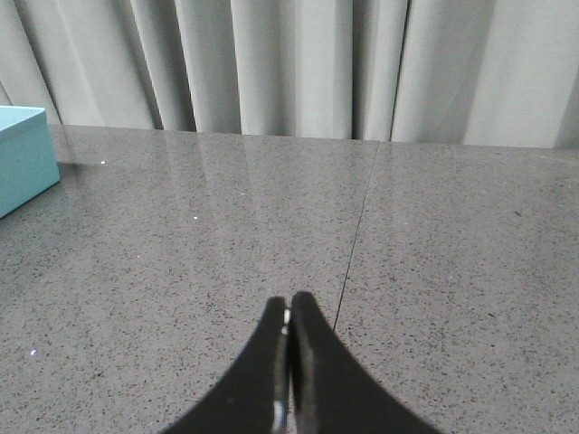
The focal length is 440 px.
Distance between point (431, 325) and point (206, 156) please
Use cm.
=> 42.2 centimeters.
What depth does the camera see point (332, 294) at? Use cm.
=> 39.8 centimeters.
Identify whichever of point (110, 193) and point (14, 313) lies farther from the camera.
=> Point (110, 193).
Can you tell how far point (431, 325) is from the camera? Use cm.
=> 36.0 centimeters.
